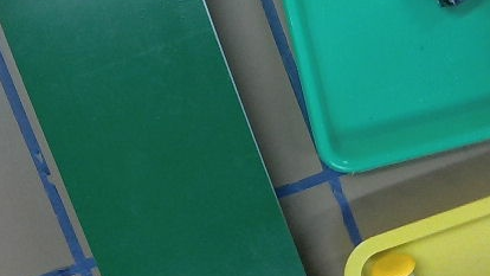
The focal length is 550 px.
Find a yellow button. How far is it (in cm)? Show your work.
Location: (392, 269)
Endpoints: (372, 268), (414, 268)
Apparent size = 414 − 372 = 42 px
Physical size ≈ 3.5 cm
Depth = focal length × physical size / apparent size = 550 × 3.5 / 42 = 45.8 cm
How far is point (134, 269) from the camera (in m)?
0.423
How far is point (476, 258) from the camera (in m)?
0.494
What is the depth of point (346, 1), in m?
0.479
